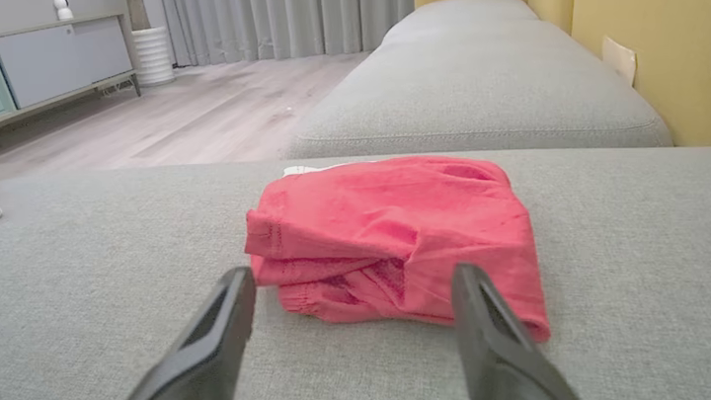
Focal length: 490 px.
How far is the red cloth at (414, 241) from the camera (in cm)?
24.4
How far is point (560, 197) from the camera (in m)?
0.354
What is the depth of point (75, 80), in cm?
260.5
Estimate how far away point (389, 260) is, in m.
0.246
